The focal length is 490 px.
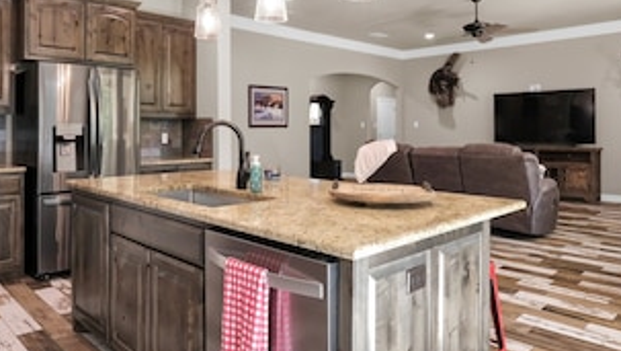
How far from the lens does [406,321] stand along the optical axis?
162 centimetres

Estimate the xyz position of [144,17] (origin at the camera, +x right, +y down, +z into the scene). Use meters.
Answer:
(-1.71, -1.62, 4.69)

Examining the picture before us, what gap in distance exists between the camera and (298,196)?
2.32 m

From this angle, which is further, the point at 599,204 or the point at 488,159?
the point at 599,204

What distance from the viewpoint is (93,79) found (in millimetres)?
3933

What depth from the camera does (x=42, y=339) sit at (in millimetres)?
2754

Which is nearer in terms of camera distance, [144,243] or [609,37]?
[144,243]

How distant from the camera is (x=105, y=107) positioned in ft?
13.3

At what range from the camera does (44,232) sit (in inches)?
148

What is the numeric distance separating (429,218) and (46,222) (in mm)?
3237

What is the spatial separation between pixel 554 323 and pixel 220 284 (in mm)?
2417

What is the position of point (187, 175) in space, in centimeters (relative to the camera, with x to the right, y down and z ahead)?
(-79, -1, 302)

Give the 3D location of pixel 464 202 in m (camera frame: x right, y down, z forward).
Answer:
(0.62, 0.10, 2.15)

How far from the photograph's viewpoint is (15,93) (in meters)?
3.89

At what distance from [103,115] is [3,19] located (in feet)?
3.71

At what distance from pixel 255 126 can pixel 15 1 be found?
445cm

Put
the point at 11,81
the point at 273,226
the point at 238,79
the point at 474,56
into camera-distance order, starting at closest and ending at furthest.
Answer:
the point at 273,226 → the point at 11,81 → the point at 238,79 → the point at 474,56

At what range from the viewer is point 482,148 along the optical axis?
5526 mm

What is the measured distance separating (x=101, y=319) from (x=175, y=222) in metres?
0.98

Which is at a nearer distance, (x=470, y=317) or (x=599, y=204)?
(x=470, y=317)

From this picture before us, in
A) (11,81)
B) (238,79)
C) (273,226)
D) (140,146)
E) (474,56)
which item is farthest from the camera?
(474,56)

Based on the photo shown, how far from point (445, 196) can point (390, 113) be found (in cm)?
934

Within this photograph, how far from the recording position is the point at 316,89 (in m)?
10.8
